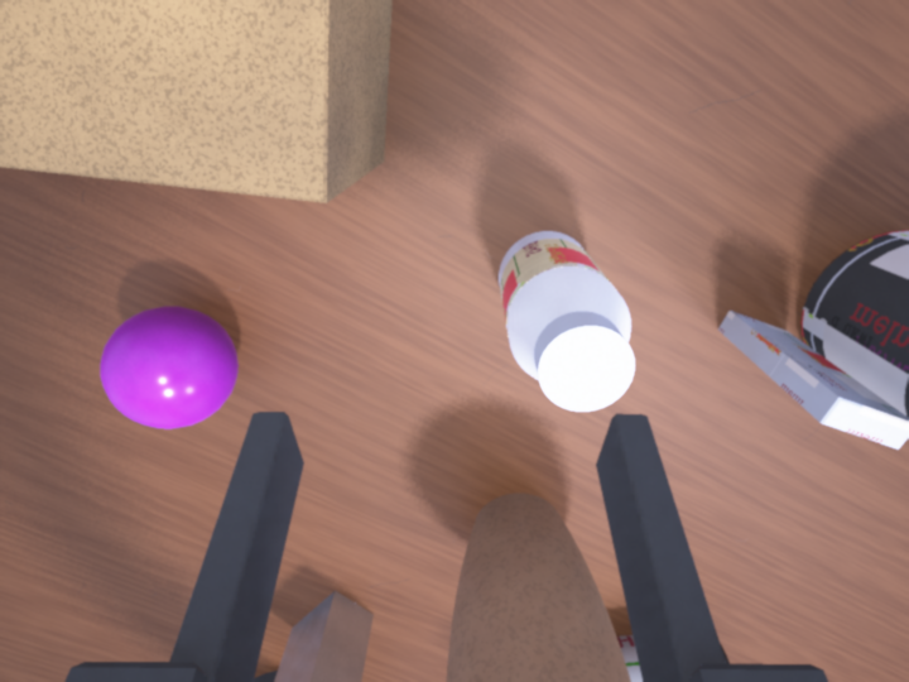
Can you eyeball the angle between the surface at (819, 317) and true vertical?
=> 0°
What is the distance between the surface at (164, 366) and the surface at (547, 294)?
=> 161mm
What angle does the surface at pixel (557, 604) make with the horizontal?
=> 87°
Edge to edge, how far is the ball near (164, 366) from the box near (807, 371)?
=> 234mm
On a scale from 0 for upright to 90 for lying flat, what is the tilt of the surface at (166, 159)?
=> 90°
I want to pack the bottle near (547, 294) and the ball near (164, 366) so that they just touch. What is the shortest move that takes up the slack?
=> 128mm
